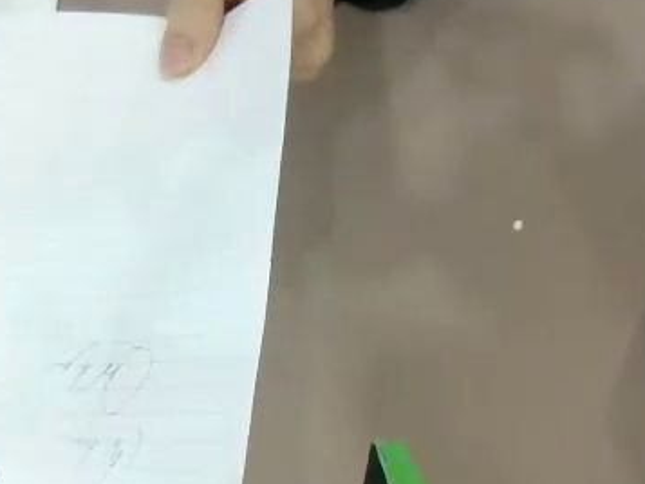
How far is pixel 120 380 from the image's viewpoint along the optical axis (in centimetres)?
18.8

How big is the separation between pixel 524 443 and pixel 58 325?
0.289 m

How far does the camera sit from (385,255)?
15.01 inches

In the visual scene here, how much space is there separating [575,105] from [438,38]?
3.26 inches

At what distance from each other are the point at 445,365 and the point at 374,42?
19.1 cm

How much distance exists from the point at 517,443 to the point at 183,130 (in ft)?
0.909

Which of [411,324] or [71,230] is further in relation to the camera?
[411,324]

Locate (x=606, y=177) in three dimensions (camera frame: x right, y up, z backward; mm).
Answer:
(155, 37, -335)

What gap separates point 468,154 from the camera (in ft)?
1.170

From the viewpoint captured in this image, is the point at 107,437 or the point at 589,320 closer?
the point at 107,437

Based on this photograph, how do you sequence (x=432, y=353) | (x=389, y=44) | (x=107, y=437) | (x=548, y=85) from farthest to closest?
(x=432, y=353)
(x=389, y=44)
(x=548, y=85)
(x=107, y=437)

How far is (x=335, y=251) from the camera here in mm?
391

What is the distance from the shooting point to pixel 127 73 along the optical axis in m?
0.237

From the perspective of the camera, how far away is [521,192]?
1.154ft

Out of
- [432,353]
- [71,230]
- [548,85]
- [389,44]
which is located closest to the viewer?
[71,230]

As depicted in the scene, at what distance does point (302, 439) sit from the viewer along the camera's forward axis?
42.0 cm

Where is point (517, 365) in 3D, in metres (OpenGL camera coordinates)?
(0.115, -0.070, -0.367)

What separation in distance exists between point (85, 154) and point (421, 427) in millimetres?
268

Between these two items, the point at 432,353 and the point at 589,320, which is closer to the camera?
the point at 589,320

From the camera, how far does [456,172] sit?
36.1cm

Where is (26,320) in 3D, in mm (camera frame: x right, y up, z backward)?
(-96, -25, -197)

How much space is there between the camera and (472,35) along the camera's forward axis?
345 millimetres

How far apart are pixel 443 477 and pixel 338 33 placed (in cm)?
27.7
